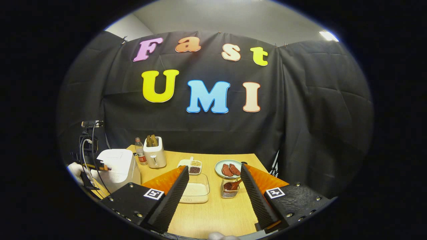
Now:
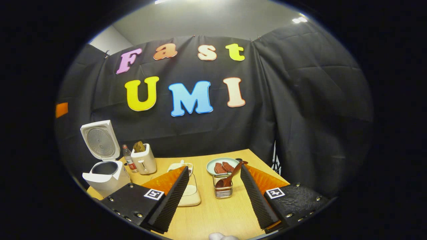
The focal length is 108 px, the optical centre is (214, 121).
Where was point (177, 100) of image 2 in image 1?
[195, 97]
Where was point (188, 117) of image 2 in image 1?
[203, 115]
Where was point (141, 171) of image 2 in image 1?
[151, 165]
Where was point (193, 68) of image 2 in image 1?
[215, 66]
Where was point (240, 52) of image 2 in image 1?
[264, 56]
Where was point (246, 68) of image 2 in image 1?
[267, 75]
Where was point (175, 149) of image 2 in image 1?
[185, 144]
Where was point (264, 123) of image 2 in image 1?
[273, 132]
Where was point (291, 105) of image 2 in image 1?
[302, 119]
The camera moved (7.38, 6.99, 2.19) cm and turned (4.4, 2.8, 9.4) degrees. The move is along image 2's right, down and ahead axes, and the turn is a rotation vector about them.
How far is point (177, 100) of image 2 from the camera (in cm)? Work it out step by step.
Match in image 1: (195, 97)
Lens distortion: too large to triangulate
Estimated depth ~ 80.2 cm
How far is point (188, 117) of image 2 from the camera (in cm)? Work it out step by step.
Match in image 1: (203, 115)
Lens distortion: small
With the camera's turn undone = (203, 115) rotated by (-4.4, -2.8, -9.4) degrees = (198, 126)
Parallax in x = 198 - 188 = 10 px
Pixels from centre = 198 - 214 = -16 px
Depth = (focal length * move right - pixels from centre * move ahead) / parallax = (108 * 7.38 - (-16) * 2.19) / 10 = (797.04 - (-35.04)) / 10 = 832.08 / 10 = 83.2 cm
